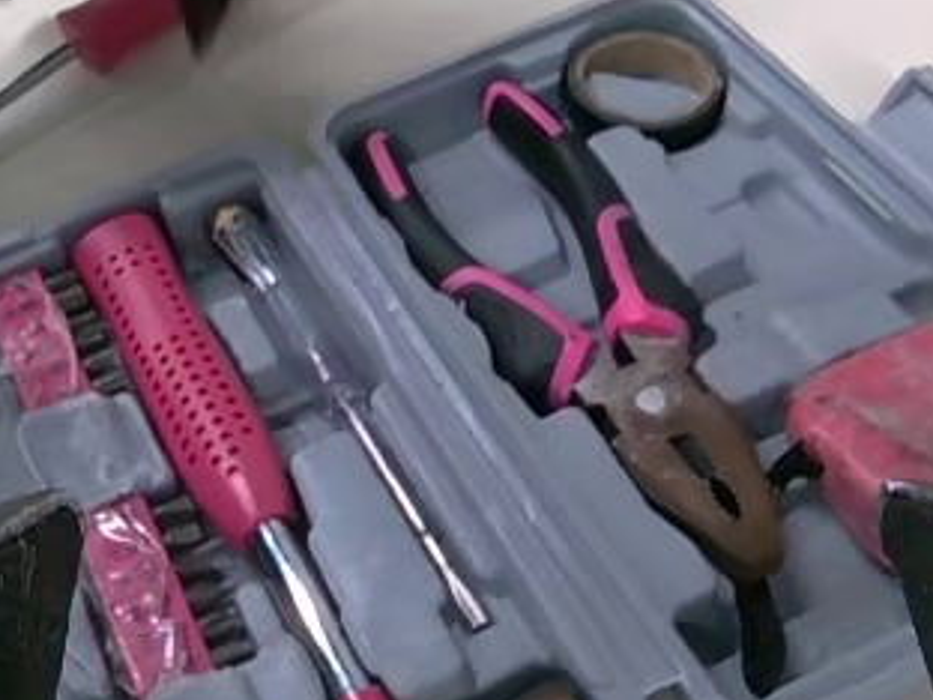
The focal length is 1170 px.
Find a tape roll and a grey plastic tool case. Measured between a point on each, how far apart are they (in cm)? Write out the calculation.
Tape roll: pixel (647, 79), depth ≈ 32.4 cm
Grey plastic tool case: pixel (826, 234), depth ≈ 28.6 cm
Gap in the image plane ≈ 6.1 cm
Depth gap = 32.4 - 28.6 = 3.8 cm
Distance = √(gap in the image plane² + depth gap²) = √(6.1² + 3.8²) = 7.2 cm
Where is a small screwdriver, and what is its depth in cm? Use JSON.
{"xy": [127, 13], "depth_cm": 35.9}
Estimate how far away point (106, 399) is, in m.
0.274
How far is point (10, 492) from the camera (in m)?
0.273
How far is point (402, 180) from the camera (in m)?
0.302
